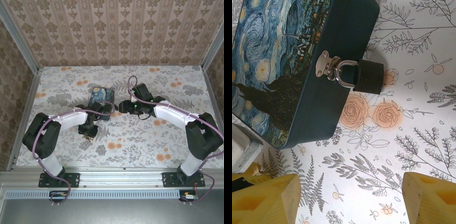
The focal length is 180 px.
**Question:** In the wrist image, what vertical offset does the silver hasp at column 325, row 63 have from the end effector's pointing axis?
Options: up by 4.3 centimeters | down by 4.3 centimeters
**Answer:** up by 4.3 centimeters

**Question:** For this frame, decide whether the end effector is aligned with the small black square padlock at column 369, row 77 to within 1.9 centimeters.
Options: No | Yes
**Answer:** No

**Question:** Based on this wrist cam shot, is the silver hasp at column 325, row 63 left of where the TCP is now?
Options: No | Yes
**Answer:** Yes

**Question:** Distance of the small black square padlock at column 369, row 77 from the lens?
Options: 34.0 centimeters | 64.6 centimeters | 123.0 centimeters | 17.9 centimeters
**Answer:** 17.9 centimeters

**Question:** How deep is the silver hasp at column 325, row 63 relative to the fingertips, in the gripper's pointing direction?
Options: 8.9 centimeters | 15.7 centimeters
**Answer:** 8.9 centimeters

